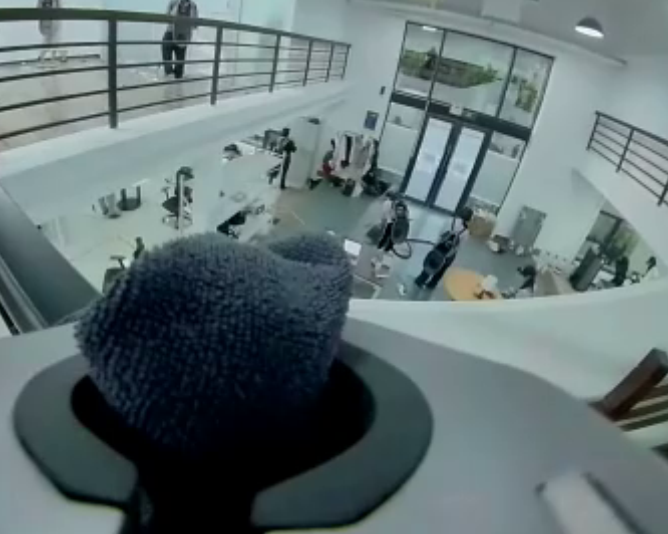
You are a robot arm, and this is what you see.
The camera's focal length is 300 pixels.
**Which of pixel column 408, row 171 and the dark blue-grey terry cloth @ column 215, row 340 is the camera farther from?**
pixel column 408, row 171

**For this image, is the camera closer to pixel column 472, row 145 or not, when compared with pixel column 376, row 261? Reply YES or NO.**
NO

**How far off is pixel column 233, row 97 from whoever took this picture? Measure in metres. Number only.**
2.73

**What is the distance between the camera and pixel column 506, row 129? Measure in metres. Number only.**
6.04

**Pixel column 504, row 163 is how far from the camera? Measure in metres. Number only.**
6.50

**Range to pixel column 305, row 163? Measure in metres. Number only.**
6.89

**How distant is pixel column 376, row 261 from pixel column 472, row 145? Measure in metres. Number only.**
4.17

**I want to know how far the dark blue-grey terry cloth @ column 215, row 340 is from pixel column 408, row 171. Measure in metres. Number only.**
7.40

